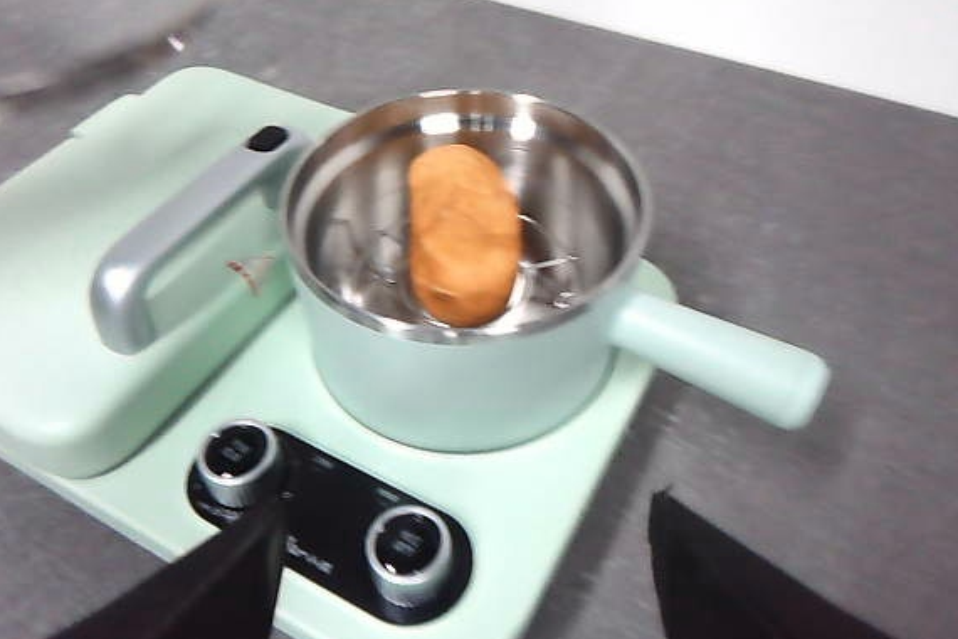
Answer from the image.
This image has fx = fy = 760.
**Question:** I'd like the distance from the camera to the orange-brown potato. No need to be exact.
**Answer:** 32 centimeters

